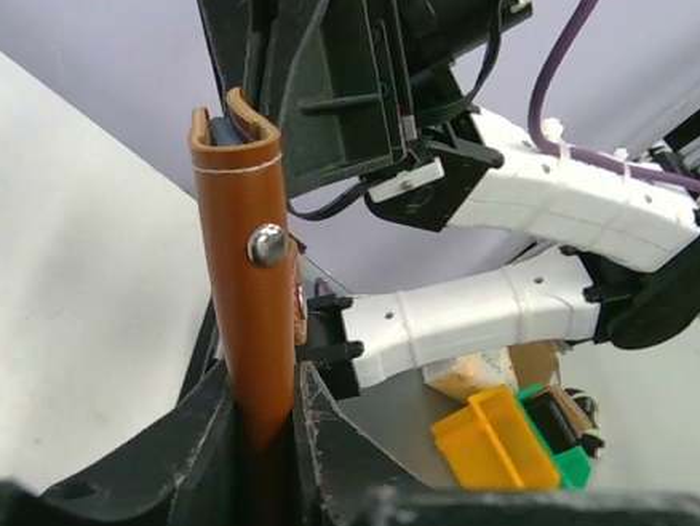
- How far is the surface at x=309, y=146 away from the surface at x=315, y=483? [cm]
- About 13.0 cm.
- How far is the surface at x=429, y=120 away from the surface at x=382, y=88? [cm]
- About 11.1 cm.
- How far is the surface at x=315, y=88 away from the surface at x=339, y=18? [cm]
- About 2.9 cm.
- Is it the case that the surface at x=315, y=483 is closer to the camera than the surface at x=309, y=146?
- Yes.
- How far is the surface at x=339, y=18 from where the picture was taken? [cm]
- About 22.0 cm.
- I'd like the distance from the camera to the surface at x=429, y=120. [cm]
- About 33.5 cm.
